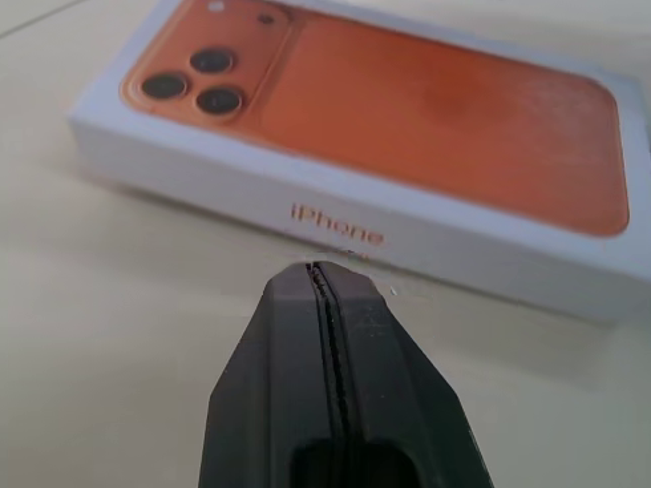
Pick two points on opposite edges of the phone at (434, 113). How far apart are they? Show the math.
Actual size ≈ 16.6 cm
Edge pixels: (155, 38), (622, 165)
Size in the image = √((622 - 155)² + (165 - 38)²) = 484 px
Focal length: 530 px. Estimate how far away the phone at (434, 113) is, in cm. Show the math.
Depth = focal length × actual size / size in the image = 530 × 16.6 / 484 = 18.2 cm
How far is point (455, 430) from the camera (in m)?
0.06
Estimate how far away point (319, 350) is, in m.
0.07
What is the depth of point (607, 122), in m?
0.18
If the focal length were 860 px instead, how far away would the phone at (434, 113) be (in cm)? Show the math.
Depth = focal length × actual size / size in the image = 860 × 16.6 / 484 = 29.5 cm
